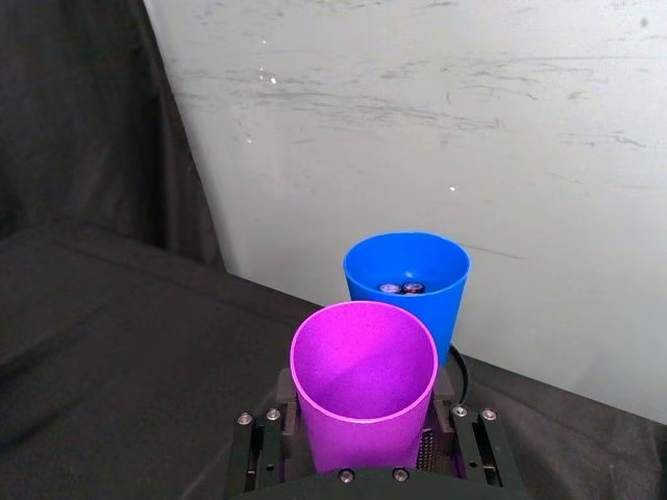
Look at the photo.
- From the camera, how far is the spot at pixel column 499, row 271, in cm?
- 60.9cm
- Please report the distance between the lens and the blue cup at column 406, row 279. (in cm)
- 25.4cm
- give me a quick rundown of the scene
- A gripper at the bottom of the frame has a purple cup between its jaws. Just behind it is a blue cup with a couple of small dark items inside. Black cloth covers the surface and hangs at the left, with a scuffed grey panel at the back.
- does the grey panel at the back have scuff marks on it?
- Yes, there are dark scuffs and scratches across it.
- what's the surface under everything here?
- It's covered in black fabric.
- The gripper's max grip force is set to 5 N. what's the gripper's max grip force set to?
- It's set to 5 N.
- Guess how far the spot at pixel column 290, row 157 is from the lens. (in cm)
- 74.1cm
- Relative to the spot at pixel column 50, row 149, how far back does the spot at pixel column 164, row 204 sit, in cm?
- 21.2cm
